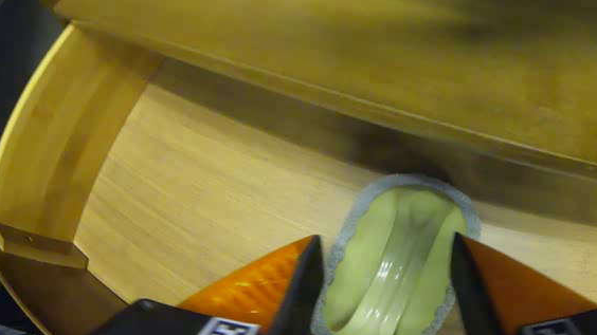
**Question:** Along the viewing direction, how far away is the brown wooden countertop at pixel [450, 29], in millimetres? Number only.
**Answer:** 99

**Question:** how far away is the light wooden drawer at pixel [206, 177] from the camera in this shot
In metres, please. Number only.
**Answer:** 0.247

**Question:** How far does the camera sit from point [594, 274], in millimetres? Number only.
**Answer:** 148

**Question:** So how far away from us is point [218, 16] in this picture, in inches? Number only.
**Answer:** 5.2

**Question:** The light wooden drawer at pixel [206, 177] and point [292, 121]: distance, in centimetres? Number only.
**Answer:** 7.8

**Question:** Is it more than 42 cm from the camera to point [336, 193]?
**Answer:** Nope.

